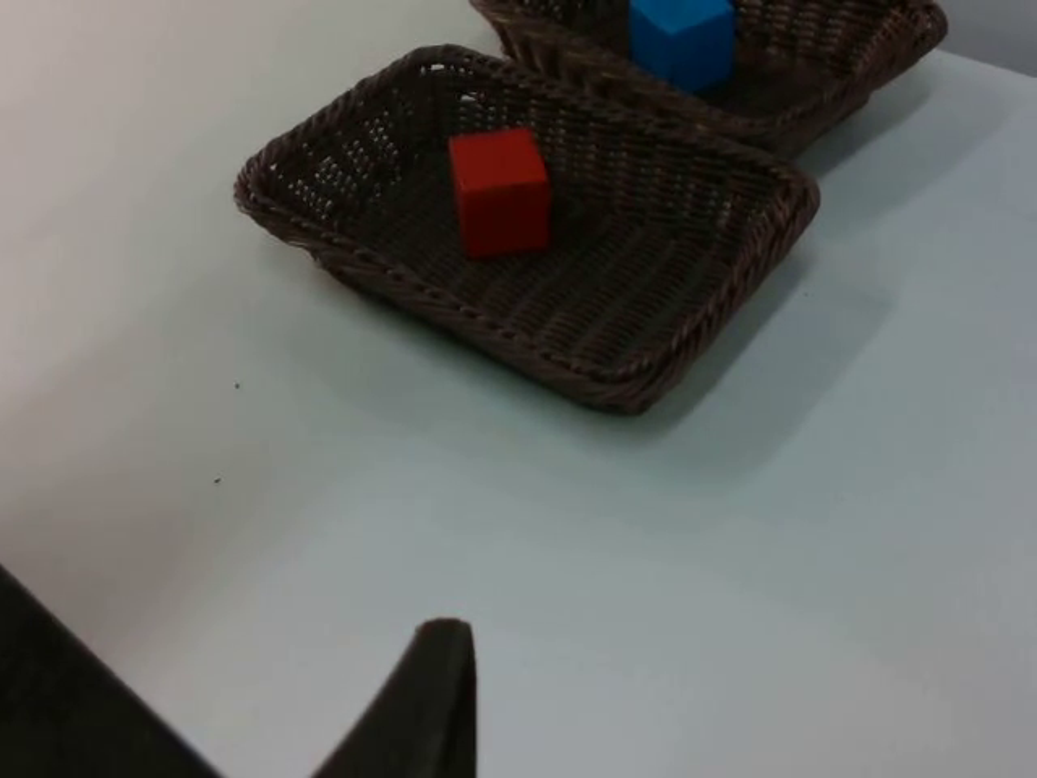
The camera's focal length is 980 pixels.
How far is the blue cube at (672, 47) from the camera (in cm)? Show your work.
Actual size ≈ 6.8 cm
Opposite edges: (629, 47), (733, 47)
Apparent size = 733 - 629 = 104 px
Distance = focal length · actual size / apparent size = 980 · 6.8 / 104 = 64.1 cm
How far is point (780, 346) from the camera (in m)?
0.531
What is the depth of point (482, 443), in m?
0.501
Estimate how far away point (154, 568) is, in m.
0.467
